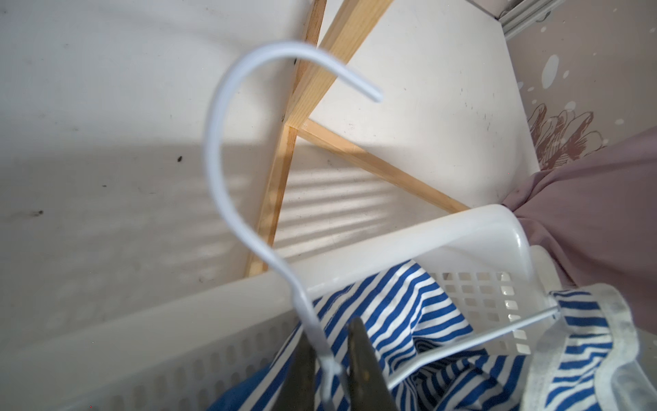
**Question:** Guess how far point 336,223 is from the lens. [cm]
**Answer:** 21.4cm

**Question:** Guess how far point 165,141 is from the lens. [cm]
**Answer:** 15.7cm

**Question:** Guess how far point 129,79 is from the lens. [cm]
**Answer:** 15.3cm

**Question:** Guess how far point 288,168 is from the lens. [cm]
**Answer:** 18.0cm

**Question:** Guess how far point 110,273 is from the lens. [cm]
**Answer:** 13.4cm

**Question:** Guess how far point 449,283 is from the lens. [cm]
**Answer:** 20.4cm

